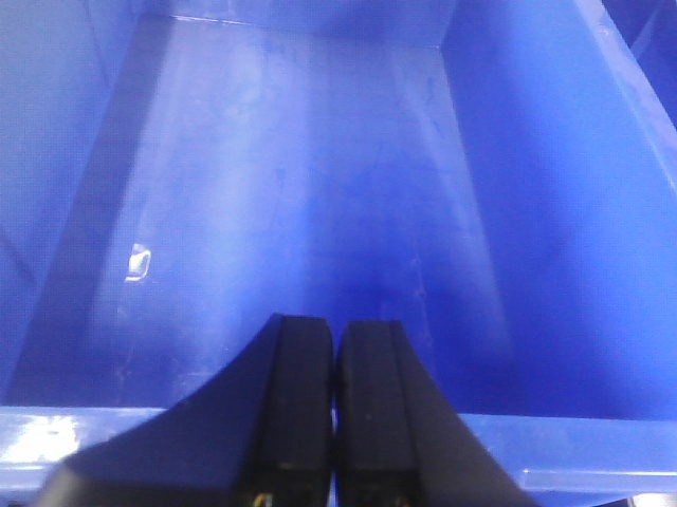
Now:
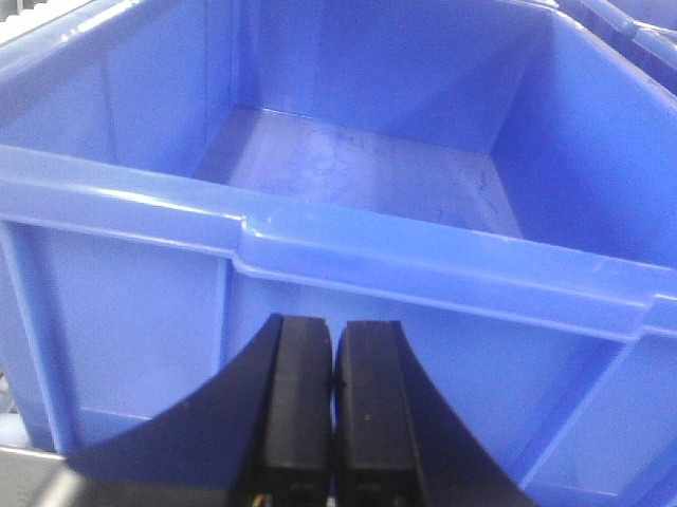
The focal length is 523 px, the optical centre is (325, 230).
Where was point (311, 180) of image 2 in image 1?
[236, 119]
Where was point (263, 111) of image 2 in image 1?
[177, 20]
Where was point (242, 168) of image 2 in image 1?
[155, 115]
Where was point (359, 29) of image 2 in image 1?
out of view
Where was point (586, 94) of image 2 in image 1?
[536, 14]
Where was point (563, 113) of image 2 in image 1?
[512, 29]
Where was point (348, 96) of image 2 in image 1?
out of view
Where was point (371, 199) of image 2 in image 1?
[305, 137]
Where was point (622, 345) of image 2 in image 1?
hidden
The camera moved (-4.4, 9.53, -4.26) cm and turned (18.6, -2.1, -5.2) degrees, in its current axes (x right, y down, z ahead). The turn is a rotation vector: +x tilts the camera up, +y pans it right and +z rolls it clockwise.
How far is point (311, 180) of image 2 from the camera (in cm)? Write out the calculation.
Match in image 1: (236, 119)
Lens distortion: small
With the camera's turn undone = (236, 119) rotated by (-18.6, 2.1, 5.2) degrees = (260, 284)
Parallax in y = 284 - 180 = 104 px
Pixels from centre = 284 - 230 = 54 px
Depth = (focal length * move down - pixels from centre * move ahead) / parallax = (523 * 9.53 - 54 * (-4.26)) / 104 = (4984.19 - (-230.04)) / 104 = 5214.23 / 104 = 50.1 cm
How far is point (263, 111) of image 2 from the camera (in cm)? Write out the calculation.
Match in image 1: (177, 20)
Lens distortion: small
With the camera's turn undone = (177, 20) rotated by (-18.6, 2.1, 5.2) degrees = (218, 190)
Parallax in y = 190 - 111 = 79 px
Pixels from centre = 190 - 230 = -40 px
Depth = (focal length * move down - pixels from centre * move ahead) / parallax = (523 * 9.53 - (-40) * (-4.26)) / 79 = (4984.19 - 170.4) / 79 = 4813.79 / 79 = 60.9 cm
